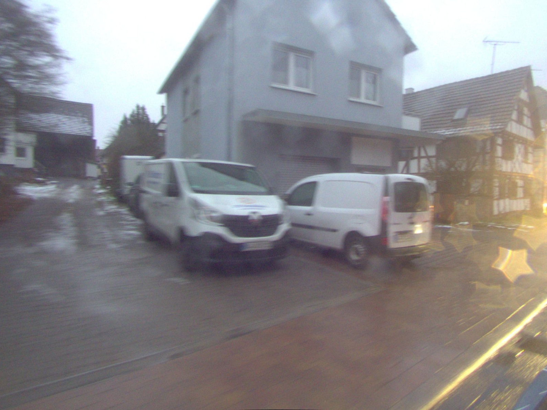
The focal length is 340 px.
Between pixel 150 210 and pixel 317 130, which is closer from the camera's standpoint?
pixel 150 210

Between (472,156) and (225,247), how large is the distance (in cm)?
1586

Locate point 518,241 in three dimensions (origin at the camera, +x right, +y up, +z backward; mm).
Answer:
(7985, -1141, -10916)

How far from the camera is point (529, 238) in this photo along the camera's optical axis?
38.2 feet

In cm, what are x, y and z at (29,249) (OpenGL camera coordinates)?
(-490, -87, -694)

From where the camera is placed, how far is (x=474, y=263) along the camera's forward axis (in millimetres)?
7186

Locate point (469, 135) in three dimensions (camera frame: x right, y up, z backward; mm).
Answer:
(11005, 3762, -18808)

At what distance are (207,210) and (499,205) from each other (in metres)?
19.0

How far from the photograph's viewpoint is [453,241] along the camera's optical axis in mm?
9629

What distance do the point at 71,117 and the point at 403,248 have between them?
158ft

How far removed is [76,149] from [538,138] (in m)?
51.0

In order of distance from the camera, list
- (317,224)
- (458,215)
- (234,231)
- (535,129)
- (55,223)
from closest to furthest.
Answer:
(234,231)
(317,224)
(55,223)
(458,215)
(535,129)

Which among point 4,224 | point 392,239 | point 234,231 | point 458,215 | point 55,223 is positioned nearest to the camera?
point 234,231

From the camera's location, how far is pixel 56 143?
4261cm

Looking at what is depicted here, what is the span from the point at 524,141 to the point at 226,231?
23.4m

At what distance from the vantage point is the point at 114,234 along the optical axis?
8.98 metres

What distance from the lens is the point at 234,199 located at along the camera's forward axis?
5723 millimetres

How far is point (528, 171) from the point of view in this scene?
21593 millimetres

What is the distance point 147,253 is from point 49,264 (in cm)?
165

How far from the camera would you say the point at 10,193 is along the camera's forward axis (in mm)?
18090

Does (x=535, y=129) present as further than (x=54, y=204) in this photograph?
Yes

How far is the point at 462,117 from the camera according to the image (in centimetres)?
2014
